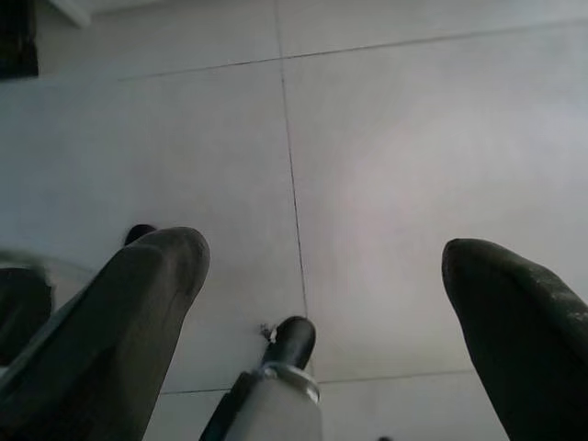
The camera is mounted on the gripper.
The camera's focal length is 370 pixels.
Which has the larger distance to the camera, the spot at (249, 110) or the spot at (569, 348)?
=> The spot at (249, 110)
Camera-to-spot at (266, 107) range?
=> 64.3 centimetres
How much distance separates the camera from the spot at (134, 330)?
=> 6.1 centimetres
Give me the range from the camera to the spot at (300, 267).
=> 62.6 centimetres
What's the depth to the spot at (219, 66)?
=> 65.5 centimetres
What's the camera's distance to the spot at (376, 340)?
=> 60.6 centimetres
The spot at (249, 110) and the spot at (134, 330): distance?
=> 62.0 centimetres
